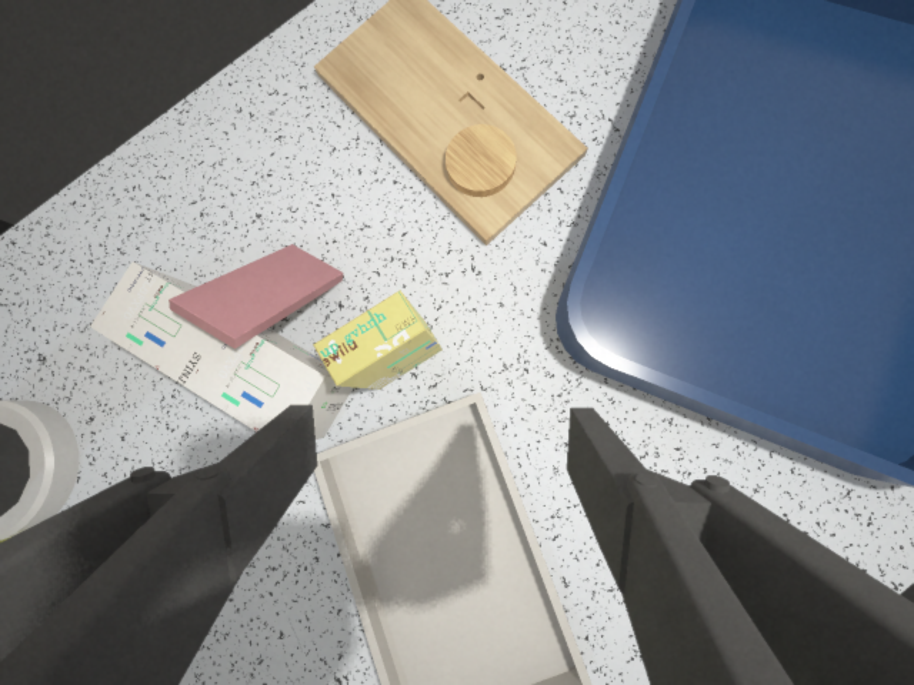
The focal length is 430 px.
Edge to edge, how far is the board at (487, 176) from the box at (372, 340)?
About 0.066 metres
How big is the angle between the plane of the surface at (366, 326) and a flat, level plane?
About 0°
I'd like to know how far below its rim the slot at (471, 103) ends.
About 0.004 metres
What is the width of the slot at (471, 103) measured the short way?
About 0.009 metres
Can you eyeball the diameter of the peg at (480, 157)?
About 0.046 metres
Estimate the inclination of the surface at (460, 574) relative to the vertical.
About 90°
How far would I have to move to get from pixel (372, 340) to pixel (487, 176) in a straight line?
About 0.144 metres
